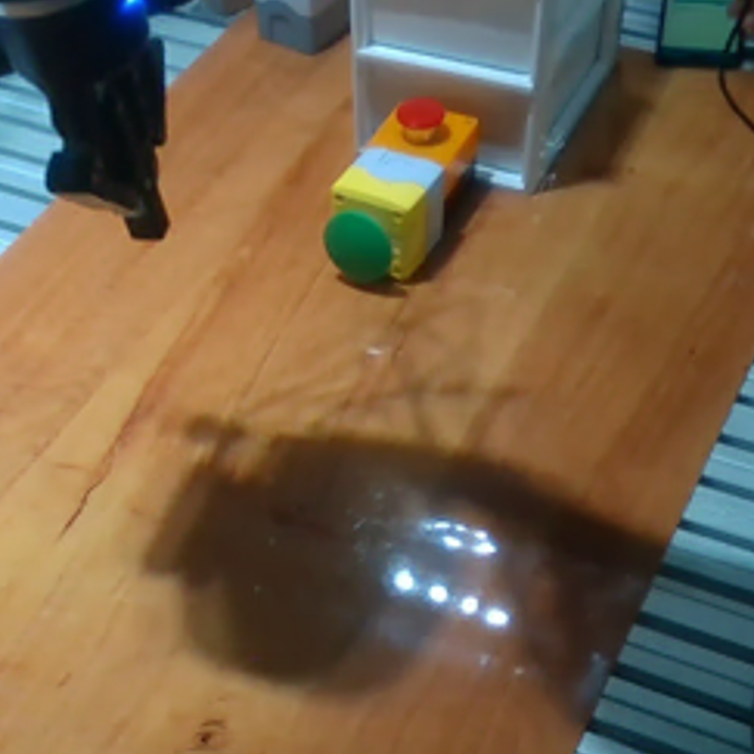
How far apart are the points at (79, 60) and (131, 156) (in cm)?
7.5
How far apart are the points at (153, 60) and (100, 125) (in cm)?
7.5
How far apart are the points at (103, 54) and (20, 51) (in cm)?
4.2
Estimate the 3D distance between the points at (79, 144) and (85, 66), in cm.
4.4
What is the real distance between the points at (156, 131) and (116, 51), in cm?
10.1
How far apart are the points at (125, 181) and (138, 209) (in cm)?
2.1
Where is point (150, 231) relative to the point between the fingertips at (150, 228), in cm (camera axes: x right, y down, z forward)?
0.2, 0.5, -1.6
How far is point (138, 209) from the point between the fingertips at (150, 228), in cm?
3.5
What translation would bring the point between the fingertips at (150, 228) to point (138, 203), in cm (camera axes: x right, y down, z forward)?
-0.3, -0.7, -3.5
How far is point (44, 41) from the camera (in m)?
0.705
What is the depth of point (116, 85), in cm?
76.4
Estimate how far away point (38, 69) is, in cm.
72.1
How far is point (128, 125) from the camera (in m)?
0.770
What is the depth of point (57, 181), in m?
0.745
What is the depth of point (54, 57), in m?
0.711
